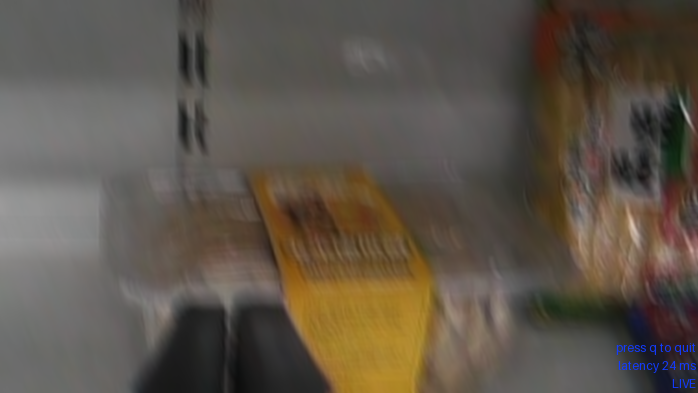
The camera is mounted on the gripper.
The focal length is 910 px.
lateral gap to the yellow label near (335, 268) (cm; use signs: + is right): 5.3
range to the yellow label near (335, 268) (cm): 44.3
